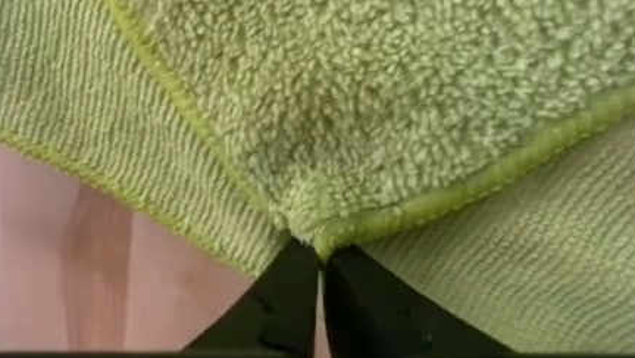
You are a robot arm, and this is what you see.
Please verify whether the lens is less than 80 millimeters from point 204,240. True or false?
False
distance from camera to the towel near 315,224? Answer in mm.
Approximately 107 millimeters
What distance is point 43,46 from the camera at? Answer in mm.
Approximately 112 millimeters
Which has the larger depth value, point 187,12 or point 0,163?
Point 0,163
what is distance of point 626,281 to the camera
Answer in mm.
Approximately 99 millimeters
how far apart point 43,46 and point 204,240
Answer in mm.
Approximately 63 millimeters
